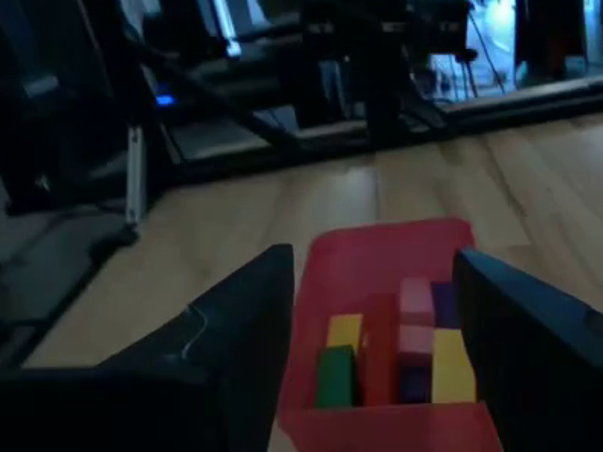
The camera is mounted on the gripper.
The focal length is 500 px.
Q1. Would you say the small red block at pixel (415,336) is less than 120 mm from the gripper's fingertips? Answer yes or no.
A1. No.

Q2. How far forward, along the gripper's axis, is the red tub at pixel (362,258) from the tips of the jaws in millimeters? Digits only.
A2. 266

